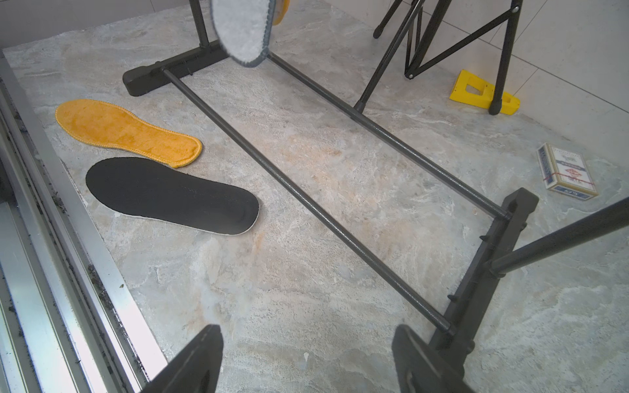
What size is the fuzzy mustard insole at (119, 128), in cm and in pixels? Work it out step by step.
Physical span ≈ 24.3 cm
Endpoints: (55, 111), (200, 151)
Apparent span = √((200 − 55)² + (151 − 111)²) = 150 px
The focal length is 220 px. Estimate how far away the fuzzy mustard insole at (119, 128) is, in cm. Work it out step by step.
Depth = focal length × physical span / apparent span = 220 × 24.3 / 150 = 35.6 cm
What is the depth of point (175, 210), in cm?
28.0
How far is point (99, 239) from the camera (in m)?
0.262
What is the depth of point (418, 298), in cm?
25.1
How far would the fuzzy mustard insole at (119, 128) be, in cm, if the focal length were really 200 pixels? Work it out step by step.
Depth = focal length × physical span / apparent span = 200 × 24.3 / 150 = 32.4 cm
